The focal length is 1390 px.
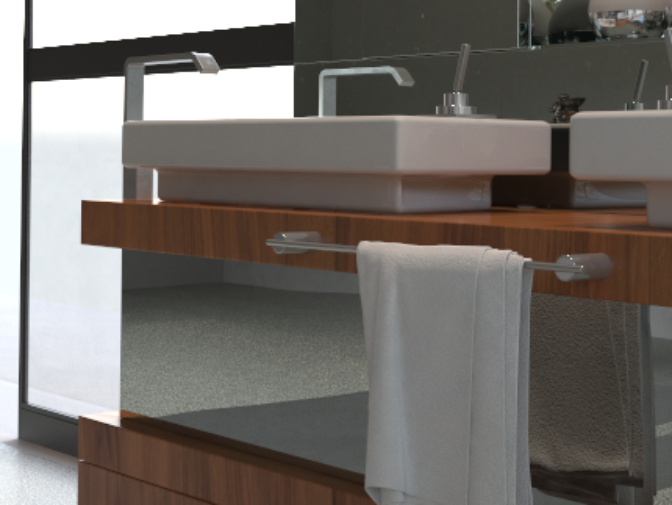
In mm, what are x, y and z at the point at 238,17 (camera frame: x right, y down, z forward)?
(-386, -927, 5428)

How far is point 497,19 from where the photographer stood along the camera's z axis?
2.38 metres

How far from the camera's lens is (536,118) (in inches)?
92.5

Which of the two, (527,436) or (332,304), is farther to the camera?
(332,304)

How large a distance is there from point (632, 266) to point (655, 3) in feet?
2.46

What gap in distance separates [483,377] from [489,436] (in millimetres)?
71

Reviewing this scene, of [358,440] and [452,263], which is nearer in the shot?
[452,263]

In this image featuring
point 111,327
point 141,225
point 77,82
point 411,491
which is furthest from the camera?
point 111,327

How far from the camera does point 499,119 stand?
7.14 feet

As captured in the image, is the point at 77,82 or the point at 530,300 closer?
the point at 530,300

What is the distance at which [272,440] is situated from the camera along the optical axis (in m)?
2.25

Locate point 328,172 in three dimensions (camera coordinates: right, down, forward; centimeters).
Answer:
(-1, -12, 215)

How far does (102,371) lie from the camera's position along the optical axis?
9038mm

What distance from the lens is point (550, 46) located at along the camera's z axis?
2335 millimetres

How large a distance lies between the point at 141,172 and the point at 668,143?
136 centimetres

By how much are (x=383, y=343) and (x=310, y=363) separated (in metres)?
0.37

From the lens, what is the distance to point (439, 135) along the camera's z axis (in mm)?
2081

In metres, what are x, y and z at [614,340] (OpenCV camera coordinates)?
(0.35, 0.11, 1.73)

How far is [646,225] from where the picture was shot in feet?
6.04

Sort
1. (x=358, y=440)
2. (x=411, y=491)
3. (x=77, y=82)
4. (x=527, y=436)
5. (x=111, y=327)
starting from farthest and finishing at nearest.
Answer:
(x=111, y=327) → (x=77, y=82) → (x=358, y=440) → (x=411, y=491) → (x=527, y=436)

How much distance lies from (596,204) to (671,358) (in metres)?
0.63

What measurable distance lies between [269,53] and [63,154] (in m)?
3.36

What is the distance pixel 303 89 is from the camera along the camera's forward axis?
280cm
